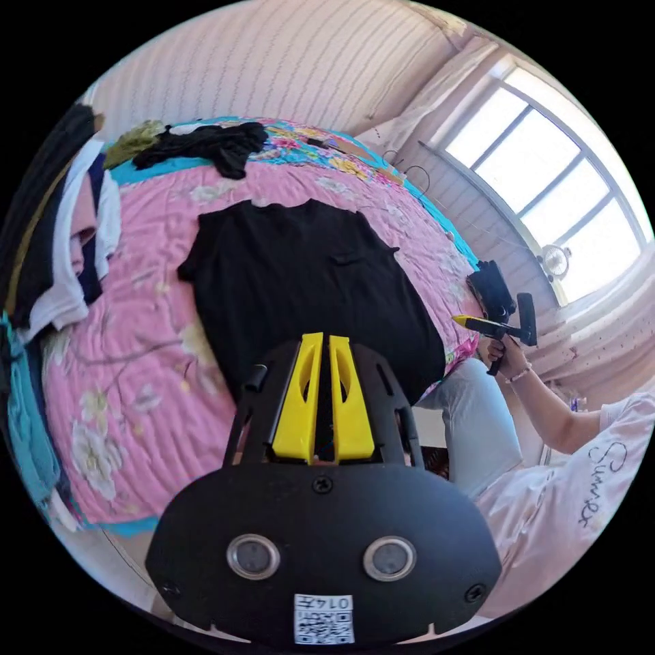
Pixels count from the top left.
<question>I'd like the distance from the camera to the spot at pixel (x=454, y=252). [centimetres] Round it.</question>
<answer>~77 cm</answer>
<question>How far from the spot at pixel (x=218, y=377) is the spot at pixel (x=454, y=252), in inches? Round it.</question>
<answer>~41 in</answer>
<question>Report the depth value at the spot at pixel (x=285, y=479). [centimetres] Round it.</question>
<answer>~5 cm</answer>
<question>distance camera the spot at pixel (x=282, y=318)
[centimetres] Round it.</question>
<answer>~30 cm</answer>
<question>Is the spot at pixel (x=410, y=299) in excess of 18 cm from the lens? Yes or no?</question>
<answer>Yes</answer>
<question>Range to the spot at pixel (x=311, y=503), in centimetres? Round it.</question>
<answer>~4 cm</answer>
